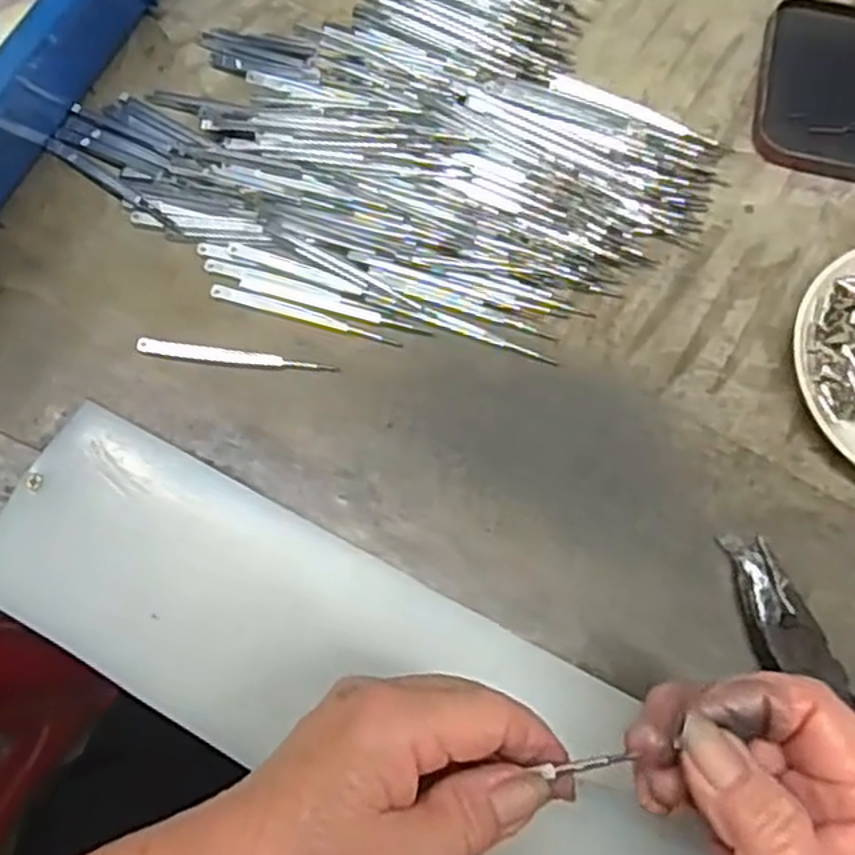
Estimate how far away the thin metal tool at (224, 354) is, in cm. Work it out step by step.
Edge pixels: (135, 345), (336, 371)
Actual size parallel to the image plane ≈ 9.4 cm
Size in the image = √((336 − 135)² + (371 − 345)²) = 203 px
Focal length ≈ 830 px
Depth = focal length × actual size ÷ size in the image = 830 × 9.4 ÷ 203 = 38.4 cm
